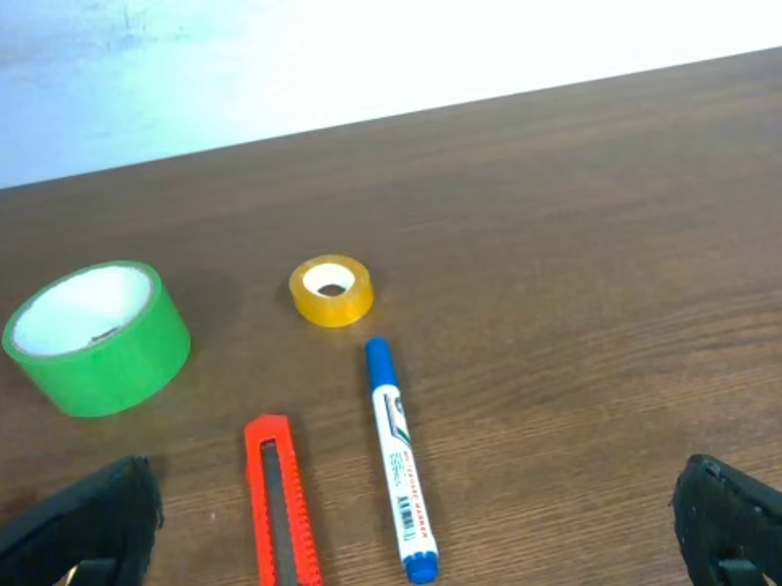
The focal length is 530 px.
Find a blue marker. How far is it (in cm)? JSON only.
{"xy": [416, 542], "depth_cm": 21.9}
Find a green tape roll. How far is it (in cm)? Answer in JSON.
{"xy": [87, 360], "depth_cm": 28.3}
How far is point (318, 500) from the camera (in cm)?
25.7
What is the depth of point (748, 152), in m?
0.460
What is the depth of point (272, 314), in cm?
36.3
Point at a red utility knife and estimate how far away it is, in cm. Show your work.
Pixel: (285, 551)
Edges: (253, 505), (303, 499)
Apparent size = √((303 - 253)² + (505 - 499)²) = 50 px
Real size ≈ 2.4 cm
Depth = focal length · real size / apparent size = 530 · 2.4 / 50 = 25.4 cm
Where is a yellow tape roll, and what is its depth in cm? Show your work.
Pixel: (329, 284)
Edges: (290, 290), (372, 290)
Apparent size = 372 - 290 = 82 px
Real size ≈ 5.6 cm
Depth = focal length · real size / apparent size = 530 · 5.6 / 82 = 36.2 cm
